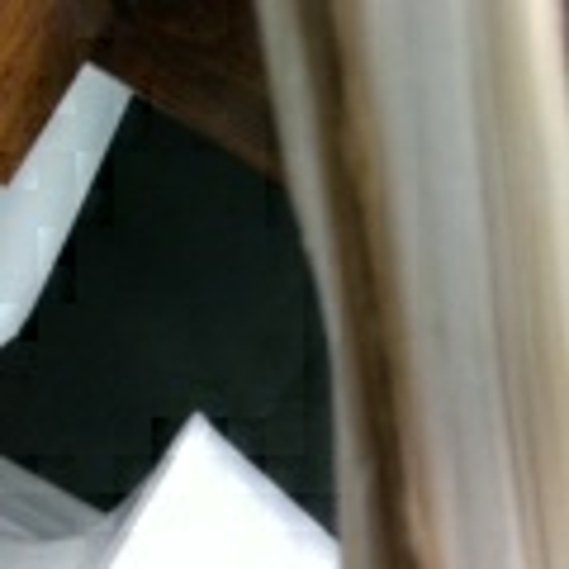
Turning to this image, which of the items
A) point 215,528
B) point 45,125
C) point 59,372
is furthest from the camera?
point 59,372

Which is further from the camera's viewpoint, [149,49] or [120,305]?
[120,305]

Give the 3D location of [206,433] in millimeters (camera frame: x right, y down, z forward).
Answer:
(-40, 50, 285)

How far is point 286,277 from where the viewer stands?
25.34 inches

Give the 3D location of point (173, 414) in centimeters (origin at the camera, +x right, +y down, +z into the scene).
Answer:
(-11.9, 9.5, 63.3)

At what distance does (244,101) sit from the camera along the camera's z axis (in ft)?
1.152

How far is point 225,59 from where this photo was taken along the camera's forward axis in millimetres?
348

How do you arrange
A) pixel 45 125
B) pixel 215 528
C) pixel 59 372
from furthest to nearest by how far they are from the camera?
1. pixel 59 372
2. pixel 45 125
3. pixel 215 528

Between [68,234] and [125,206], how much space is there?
0.230 feet

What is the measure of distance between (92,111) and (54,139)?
0.046 metres

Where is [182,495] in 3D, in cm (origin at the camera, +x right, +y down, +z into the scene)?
(-4.4, 6.6, 25.3)

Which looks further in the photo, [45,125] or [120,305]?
[120,305]

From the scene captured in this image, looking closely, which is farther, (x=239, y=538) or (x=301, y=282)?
(x=301, y=282)

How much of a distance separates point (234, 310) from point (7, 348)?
196 millimetres

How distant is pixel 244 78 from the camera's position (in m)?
0.348

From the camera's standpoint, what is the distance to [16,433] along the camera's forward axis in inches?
21.46

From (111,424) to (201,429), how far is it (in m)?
0.333

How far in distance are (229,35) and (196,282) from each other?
32.1 cm

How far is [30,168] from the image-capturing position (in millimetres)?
419

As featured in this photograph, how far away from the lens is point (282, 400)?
67.6 cm

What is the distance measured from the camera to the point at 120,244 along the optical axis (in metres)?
0.568

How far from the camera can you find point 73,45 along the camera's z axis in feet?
1.083

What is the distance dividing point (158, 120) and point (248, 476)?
0.369 m
